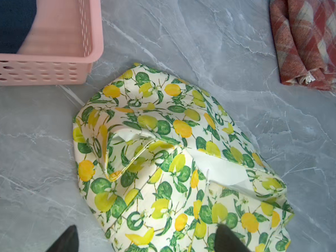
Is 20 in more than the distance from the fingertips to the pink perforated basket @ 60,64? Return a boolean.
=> True
